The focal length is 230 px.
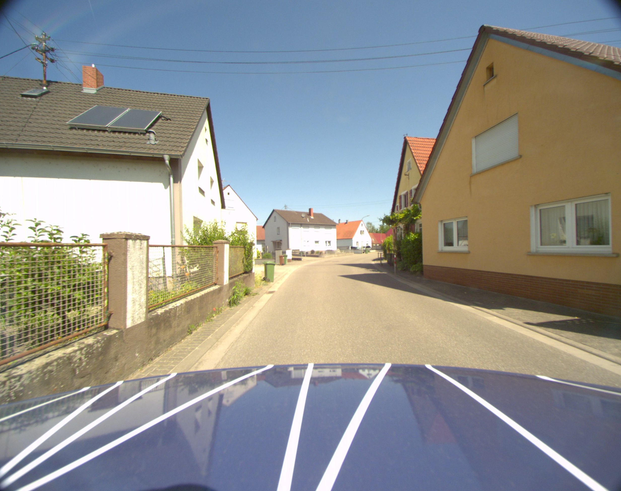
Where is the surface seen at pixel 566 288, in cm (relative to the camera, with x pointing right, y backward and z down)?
(589, -523, 100)

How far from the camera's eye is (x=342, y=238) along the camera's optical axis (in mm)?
60748

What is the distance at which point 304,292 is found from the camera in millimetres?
8497

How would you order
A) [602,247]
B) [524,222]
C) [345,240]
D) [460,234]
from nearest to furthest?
[602,247] → [524,222] → [460,234] → [345,240]

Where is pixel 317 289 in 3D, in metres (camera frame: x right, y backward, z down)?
(0.25, -8.97, 1.75)

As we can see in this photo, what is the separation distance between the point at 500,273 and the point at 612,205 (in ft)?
9.11

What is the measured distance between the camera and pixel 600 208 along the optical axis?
15.7ft

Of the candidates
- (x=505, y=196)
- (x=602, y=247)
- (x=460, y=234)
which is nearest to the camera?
(x=602, y=247)

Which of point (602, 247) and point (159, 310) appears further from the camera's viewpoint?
point (602, 247)

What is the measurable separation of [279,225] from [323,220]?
31.9 ft

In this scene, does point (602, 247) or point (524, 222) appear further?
point (524, 222)

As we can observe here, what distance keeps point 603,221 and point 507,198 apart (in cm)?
194

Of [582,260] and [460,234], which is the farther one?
[460,234]

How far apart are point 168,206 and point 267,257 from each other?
2056cm

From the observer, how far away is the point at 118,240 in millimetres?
7325

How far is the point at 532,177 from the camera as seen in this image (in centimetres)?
593

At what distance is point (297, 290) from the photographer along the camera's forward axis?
899cm

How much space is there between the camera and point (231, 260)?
7.01 metres

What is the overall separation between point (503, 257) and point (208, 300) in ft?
26.6

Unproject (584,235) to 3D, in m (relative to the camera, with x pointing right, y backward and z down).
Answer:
(6.33, -5.26, -0.22)

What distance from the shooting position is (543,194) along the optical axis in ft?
18.6

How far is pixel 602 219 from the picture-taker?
16.3ft

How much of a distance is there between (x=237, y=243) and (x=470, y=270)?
7.88 m
